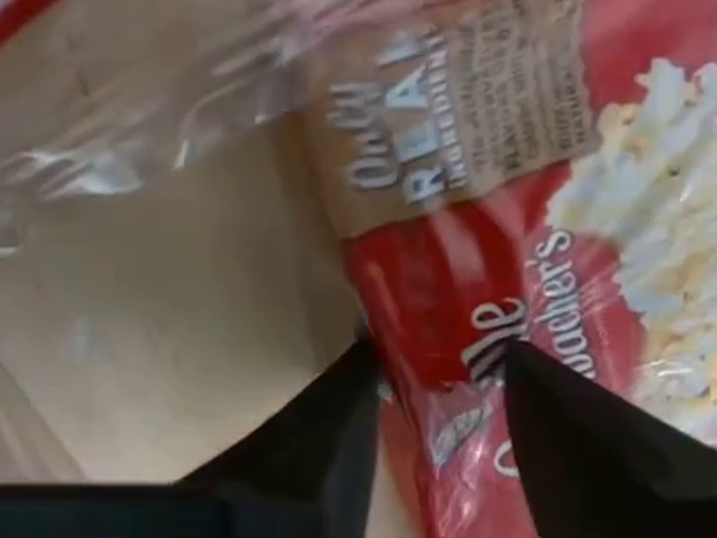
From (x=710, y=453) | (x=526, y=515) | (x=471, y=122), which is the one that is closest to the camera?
(x=710, y=453)

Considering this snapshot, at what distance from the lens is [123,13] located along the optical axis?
7.0cm

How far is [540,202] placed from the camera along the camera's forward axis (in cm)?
9.7

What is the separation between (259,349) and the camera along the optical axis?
10.3 centimetres

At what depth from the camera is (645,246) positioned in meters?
0.113

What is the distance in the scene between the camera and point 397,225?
9.3 cm

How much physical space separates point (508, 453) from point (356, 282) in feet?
0.186

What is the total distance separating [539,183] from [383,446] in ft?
0.218

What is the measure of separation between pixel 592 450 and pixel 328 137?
55 mm

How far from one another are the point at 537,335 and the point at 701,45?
2.40 inches

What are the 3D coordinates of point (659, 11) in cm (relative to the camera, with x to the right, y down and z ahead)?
(5.1, -4.3, 9.2)

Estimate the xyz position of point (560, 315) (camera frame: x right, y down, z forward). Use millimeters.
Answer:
(40, 9, 110)

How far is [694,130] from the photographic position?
0.105m

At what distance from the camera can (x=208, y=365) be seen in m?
0.100

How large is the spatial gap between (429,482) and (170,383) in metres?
0.056

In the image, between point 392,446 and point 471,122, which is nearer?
point 471,122

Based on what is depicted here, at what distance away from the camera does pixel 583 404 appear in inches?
2.99

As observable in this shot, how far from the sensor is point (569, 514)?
0.247 ft

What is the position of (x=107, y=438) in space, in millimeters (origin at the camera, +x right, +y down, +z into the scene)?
(-42, 29, 100)

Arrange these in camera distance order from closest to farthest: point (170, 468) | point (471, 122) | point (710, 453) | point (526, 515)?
point (710, 453), point (471, 122), point (170, 468), point (526, 515)

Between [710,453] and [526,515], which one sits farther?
[526,515]

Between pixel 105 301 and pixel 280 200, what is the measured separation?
0.099 feet

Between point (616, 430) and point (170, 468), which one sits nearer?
point (616, 430)
